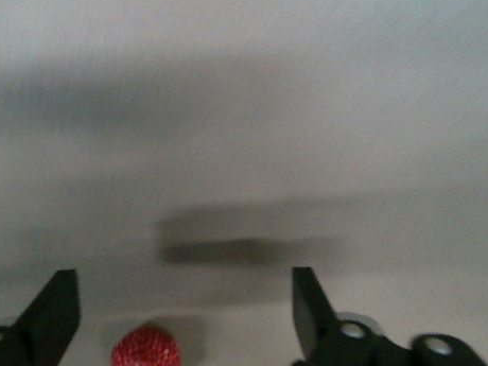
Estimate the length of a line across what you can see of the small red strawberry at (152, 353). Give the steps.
Physical size ≈ 3.2 cm
Opposite edges: (111, 353), (178, 353)
Size in pixels = 178 − 111 = 67 px
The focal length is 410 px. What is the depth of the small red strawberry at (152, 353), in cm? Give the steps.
Distance from the camera = focal length × physical size ÷ size in pixels = 410 × 3.2 ÷ 67 = 19.6 cm
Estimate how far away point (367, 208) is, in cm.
17.0
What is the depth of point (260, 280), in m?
0.184
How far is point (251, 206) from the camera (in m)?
0.177
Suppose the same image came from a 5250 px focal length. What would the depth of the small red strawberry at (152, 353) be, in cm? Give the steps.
Distance from the camera = focal length × physical size ÷ size in pixels = 5250 × 3.2 ÷ 67 = 250.7 cm
